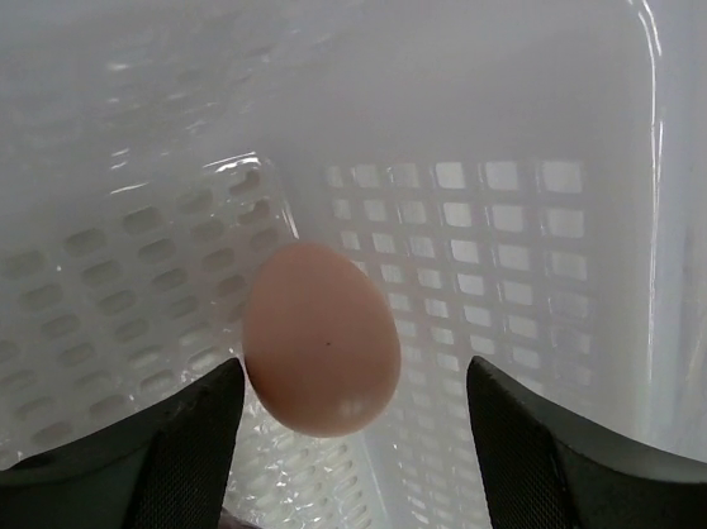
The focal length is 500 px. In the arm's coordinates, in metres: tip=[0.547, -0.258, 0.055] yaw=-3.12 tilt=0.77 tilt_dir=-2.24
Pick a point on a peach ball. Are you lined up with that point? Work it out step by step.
Peach ball: pixel (322, 339)
Going straight down, the gripper lands at: (352, 366)
Error right in the picture ~ -0.012 m
Error up in the picture ~ 0.013 m
Picture right, in the arm's axes = (cos(yaw), sin(yaw)) = (cos(-3.12), sin(-3.12)) = (-1.000, -0.022)
Picture up, in the arm's axes = (-sin(yaw), cos(yaw)) = (0.022, -1.000)
Move = error right * picture right + error up * picture up = -0.012 * (-1.000, -0.022) + 0.013 * (0.022, -1.000) = (0.012, -0.013) m
Target = tip + move = (0.547, -0.258) + (0.012, -0.013) = (0.559, -0.271) m
Length of the move = sqrt(0.012**2 + (-0.013)**2) = 0.018 m
Lined up (within 0.02 m)? 0.018 < 0.02, so yes
